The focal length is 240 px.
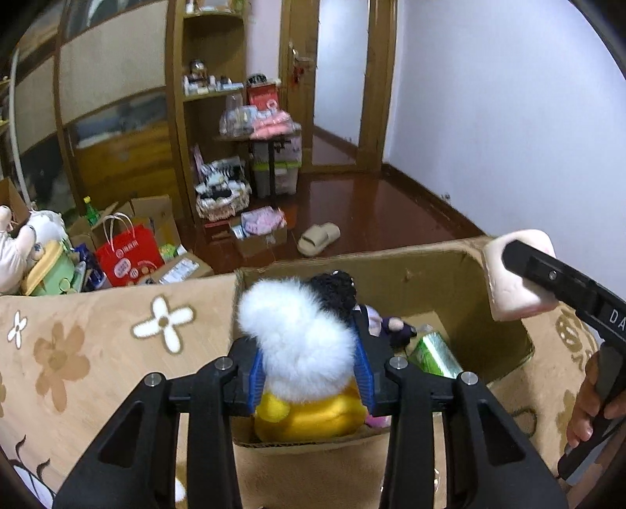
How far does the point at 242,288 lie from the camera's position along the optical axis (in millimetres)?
185

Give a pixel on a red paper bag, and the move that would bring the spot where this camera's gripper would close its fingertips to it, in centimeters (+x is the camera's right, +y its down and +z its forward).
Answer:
[127, 254], offset (-61.5, -3.8, 51.5)

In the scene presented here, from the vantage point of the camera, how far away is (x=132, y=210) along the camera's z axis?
3.042 feet

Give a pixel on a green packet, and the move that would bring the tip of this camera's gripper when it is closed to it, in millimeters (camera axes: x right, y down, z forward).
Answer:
(432, 352), offset (112, 53, 56)

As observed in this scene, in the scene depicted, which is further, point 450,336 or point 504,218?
point 504,218

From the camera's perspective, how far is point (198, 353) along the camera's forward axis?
238mm

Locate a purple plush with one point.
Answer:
(391, 327)

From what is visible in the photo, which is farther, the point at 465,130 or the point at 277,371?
the point at 465,130

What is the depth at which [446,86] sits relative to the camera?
3.550 ft

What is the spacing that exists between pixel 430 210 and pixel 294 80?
1.305 meters

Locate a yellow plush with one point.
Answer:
[313, 415]

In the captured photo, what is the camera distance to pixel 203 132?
1081 mm

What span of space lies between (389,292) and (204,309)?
22.6 cm

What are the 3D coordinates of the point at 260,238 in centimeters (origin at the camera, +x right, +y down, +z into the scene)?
(-20.9, -7.3, 101.6)

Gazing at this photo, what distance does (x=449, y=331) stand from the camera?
262 mm

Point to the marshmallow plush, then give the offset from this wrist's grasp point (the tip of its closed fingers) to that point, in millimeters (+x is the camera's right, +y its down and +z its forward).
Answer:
(508, 292), offset (117, -13, -26)

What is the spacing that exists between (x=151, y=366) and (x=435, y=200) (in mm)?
1733

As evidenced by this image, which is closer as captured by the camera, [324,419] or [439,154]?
[324,419]

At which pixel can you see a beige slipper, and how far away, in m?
(319, 239), 1.049 m

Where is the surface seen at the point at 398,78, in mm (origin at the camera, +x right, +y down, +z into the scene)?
(718, -1431, 1465)

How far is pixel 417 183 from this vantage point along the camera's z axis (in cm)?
163.4

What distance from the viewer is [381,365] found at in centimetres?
7.6

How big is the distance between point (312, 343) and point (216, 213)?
1076 millimetres
